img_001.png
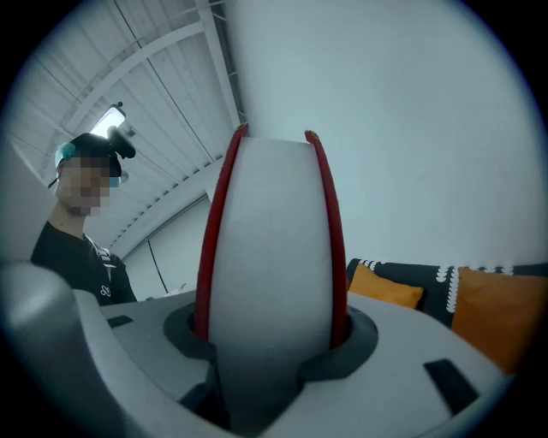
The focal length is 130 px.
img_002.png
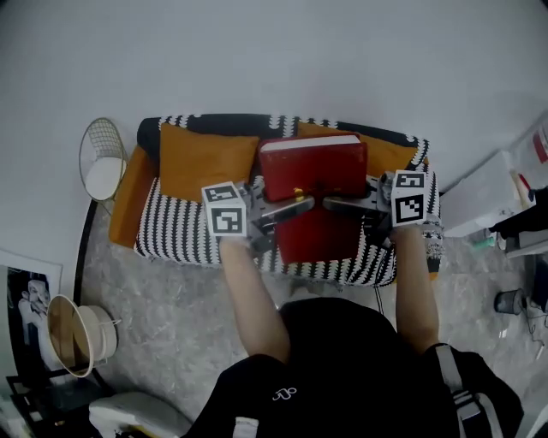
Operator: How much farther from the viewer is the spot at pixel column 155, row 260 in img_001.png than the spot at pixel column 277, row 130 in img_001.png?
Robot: 1037 millimeters
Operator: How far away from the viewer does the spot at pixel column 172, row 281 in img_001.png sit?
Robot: 1959 millimeters
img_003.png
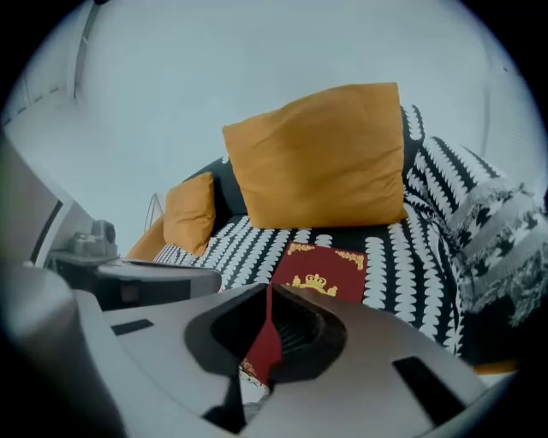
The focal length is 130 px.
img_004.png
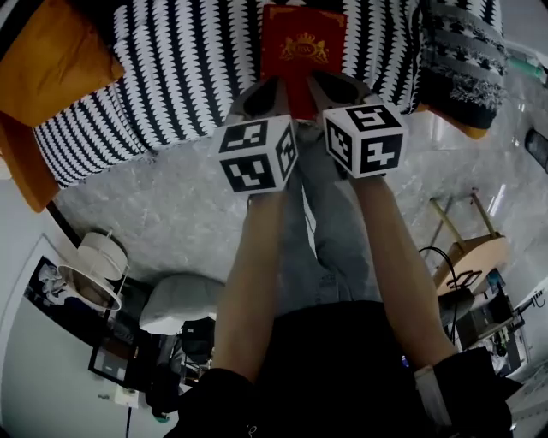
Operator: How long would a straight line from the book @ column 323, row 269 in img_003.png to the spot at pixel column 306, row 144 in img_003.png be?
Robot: 248 millimeters
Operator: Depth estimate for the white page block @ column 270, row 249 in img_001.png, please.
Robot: 69 millimeters
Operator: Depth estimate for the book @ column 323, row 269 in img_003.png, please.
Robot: 204 millimeters
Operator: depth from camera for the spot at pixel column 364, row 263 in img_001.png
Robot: 746 millimeters
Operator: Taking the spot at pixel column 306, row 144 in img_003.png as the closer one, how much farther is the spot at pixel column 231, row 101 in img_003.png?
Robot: 147 millimeters
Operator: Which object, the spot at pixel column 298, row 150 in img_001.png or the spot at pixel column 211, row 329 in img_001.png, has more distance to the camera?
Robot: The spot at pixel column 298, row 150 in img_001.png
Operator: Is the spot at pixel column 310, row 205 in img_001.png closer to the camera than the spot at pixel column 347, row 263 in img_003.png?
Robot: Yes
